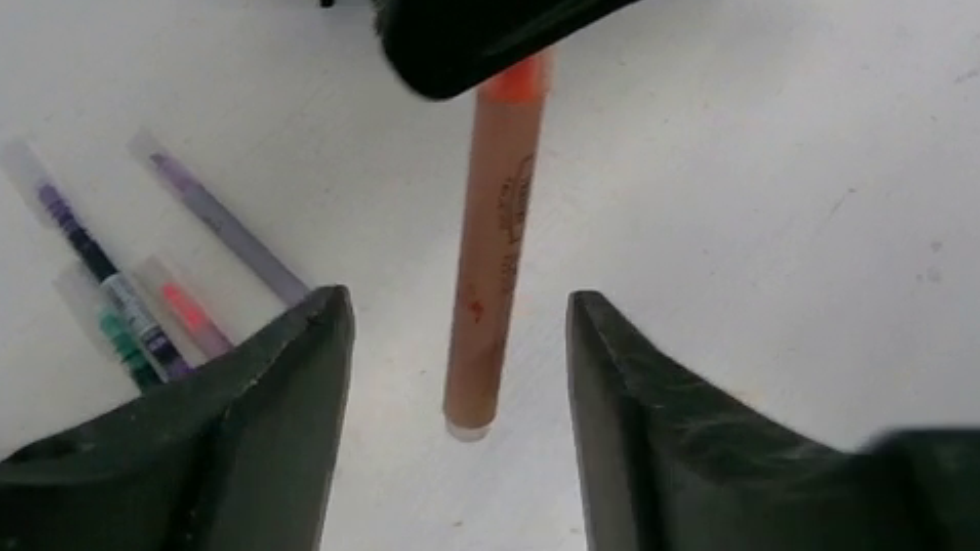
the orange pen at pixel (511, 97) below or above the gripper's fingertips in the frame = above
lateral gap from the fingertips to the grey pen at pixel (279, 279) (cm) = left 8.5
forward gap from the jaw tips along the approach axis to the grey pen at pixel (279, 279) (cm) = 12.0
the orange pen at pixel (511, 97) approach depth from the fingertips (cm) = 0.7
